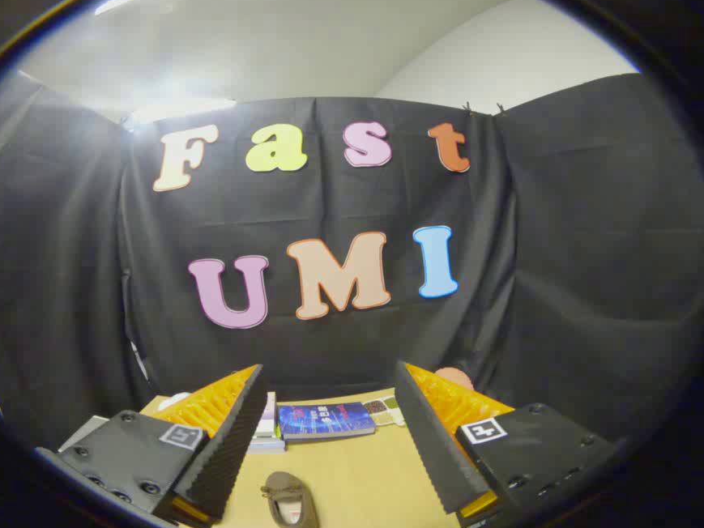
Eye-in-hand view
From this vantage point, how far off is pixel x=508, y=367? A rough figure will do. 1144 millimetres.
How far into the scene is pixel x=163, y=342, counting from the camera? A rough figure will do. 858 millimetres.
How far apart, point to point, are pixel x=258, y=116 and pixel x=352, y=291? A rough figure will do. 955 millimetres.
At what distance from the camera does pixel x=460, y=265 appear? A rough figure will do. 1117 millimetres.
Okay, pixel x=258, y=116 versus pixel x=505, y=270: which one's closer to the camera? Pixel x=258, y=116.
